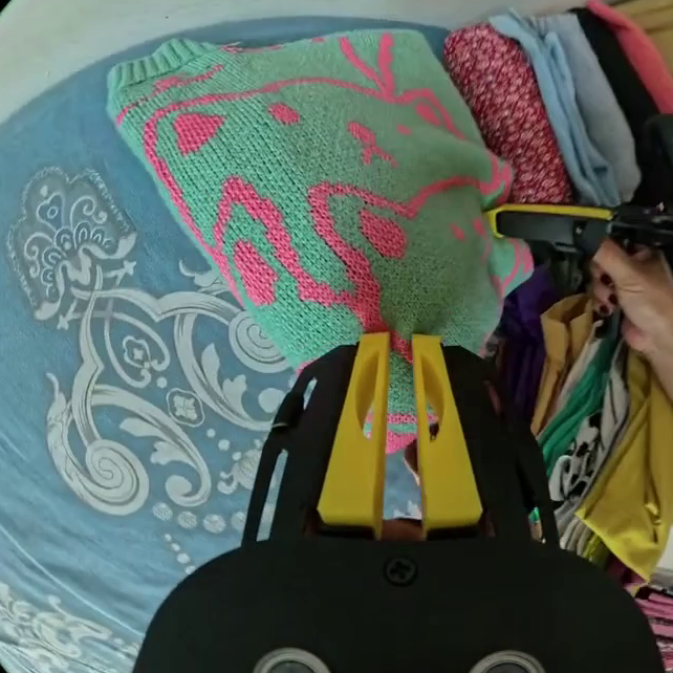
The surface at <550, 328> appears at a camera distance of 34.6 centimetres.
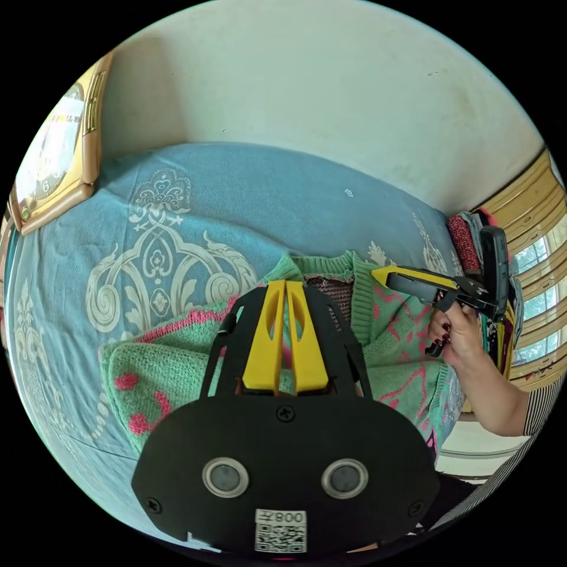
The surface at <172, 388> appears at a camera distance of 12.9 centimetres.
